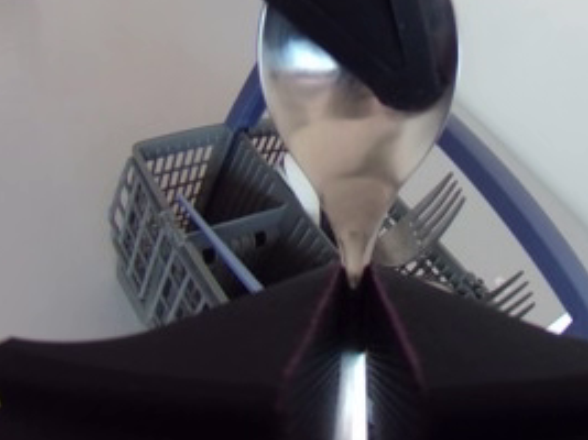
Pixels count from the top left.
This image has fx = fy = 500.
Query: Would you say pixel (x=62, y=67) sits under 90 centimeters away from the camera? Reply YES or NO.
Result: YES.
